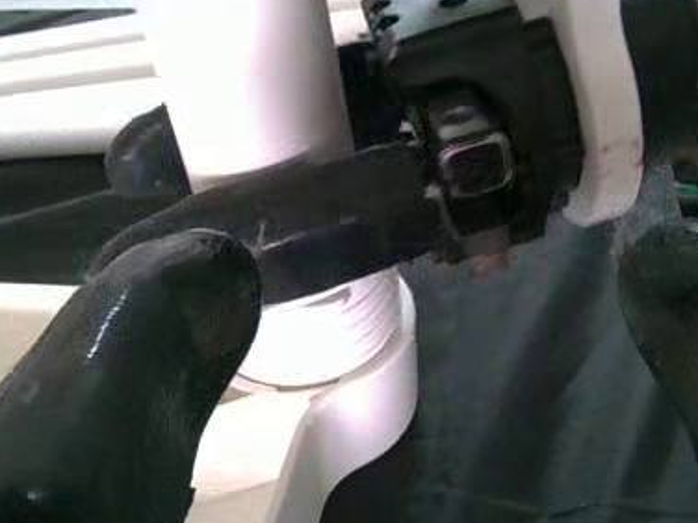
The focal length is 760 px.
Input: What depth would a depth sensor at the camera report for the spot at (303,242)?
Output: ~14.7 cm
Input: what is distance of the spot at (240,80) to the camera
Output: ~14.7 cm
Input: Estimate the true distance between the spot at (498,401) and the spot at (303,242).
Output: ~10.3 cm
Input: What is the Euclidean distance between the spot at (190,390) and the spot at (669,140)?
Output: ~11.8 cm
Input: What's the range from the camera to the spot at (691,332)?
Output: ~8.3 cm
